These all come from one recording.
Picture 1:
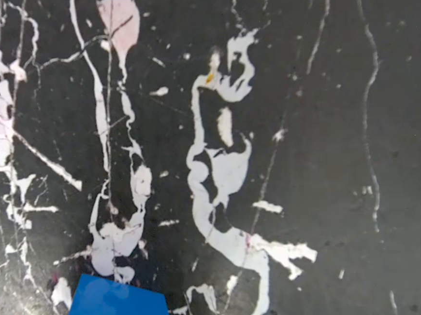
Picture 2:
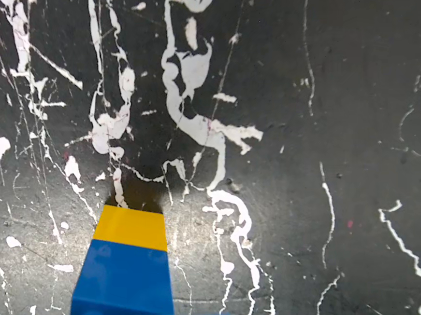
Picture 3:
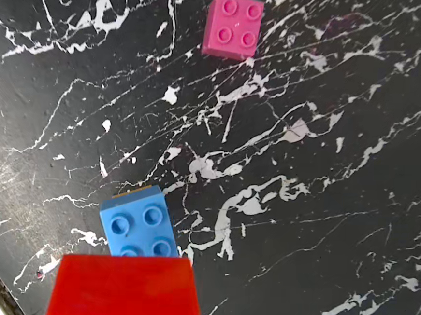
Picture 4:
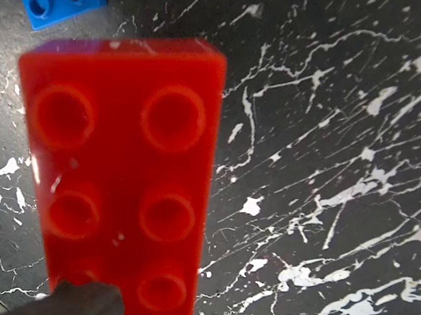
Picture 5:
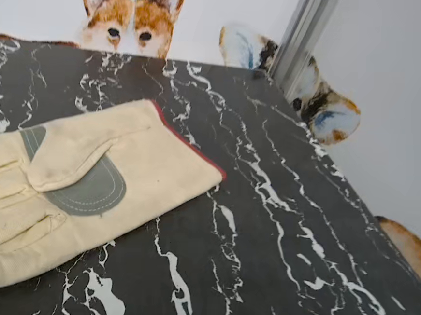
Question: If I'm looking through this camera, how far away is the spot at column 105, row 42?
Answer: about 47.1 cm

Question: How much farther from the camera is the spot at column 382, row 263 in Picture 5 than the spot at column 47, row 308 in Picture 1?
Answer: 20.3 cm

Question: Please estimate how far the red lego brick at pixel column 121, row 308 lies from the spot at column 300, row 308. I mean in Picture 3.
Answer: about 26.7 cm

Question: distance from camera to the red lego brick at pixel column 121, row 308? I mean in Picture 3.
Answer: about 6.1 cm

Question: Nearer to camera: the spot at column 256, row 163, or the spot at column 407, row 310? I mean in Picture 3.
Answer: the spot at column 256, row 163

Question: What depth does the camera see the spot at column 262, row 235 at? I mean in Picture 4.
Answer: about 20.6 cm

